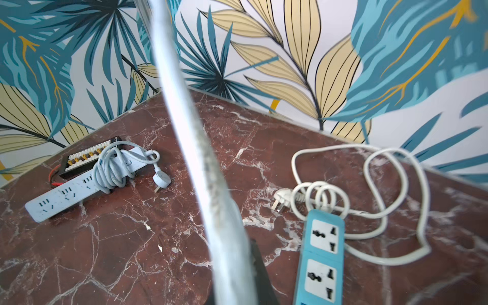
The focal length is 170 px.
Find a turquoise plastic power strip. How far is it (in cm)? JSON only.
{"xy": [321, 266], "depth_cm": 22.5}
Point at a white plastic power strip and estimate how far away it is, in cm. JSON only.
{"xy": [75, 189], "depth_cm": 35.6}
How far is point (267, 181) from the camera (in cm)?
36.9
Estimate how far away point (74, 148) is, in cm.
51.1
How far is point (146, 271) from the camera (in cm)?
28.1
